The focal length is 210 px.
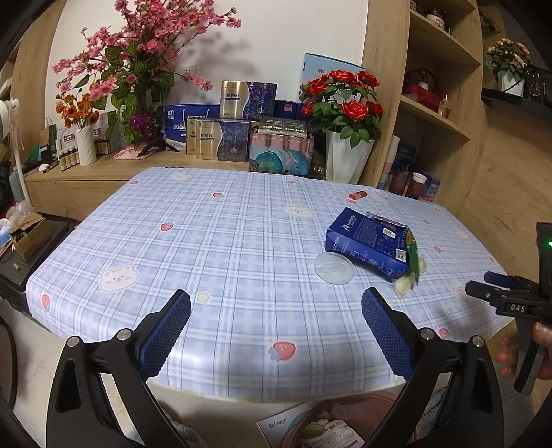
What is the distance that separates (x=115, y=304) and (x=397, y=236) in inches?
19.21

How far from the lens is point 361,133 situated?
1.779 feet

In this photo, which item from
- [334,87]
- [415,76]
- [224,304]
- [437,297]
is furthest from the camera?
[415,76]

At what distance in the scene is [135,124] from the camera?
2.407ft

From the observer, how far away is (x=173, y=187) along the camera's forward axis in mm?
503

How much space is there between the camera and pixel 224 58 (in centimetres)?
72.7

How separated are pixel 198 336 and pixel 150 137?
3.129 feet

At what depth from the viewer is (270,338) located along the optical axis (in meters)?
0.218

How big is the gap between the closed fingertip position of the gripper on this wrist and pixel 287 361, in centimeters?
12.7

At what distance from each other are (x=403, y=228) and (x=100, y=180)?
1.033 meters

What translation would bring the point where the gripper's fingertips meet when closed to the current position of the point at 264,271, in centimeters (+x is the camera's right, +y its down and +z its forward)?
(-1.4, 2.7, 17.6)

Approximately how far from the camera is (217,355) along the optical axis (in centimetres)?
19.1

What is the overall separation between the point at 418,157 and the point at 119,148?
5.341 feet

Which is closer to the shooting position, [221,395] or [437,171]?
[221,395]

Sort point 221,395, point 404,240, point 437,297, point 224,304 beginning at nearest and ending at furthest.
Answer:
1. point 221,395
2. point 224,304
3. point 437,297
4. point 404,240

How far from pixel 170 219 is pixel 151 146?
0.670m

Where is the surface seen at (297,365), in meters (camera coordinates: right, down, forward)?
(0.024, 0.146, 0.194)

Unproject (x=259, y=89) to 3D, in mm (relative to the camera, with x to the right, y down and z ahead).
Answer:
(-55, -532, 679)

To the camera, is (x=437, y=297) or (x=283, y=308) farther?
(x=437, y=297)

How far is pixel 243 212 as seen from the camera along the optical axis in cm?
43.7

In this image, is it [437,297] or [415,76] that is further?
[415,76]

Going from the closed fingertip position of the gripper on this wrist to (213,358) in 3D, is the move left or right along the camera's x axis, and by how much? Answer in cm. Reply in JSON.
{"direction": "left", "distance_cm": 6.4}

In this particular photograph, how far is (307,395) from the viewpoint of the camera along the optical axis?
0.582 ft

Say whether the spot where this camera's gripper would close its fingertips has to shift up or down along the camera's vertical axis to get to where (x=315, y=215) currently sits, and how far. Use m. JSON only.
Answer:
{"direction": "up", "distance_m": 0.066}

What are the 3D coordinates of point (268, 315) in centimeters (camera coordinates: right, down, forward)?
(-0.8, 10.6, 24.5)

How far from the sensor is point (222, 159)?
2.628 feet
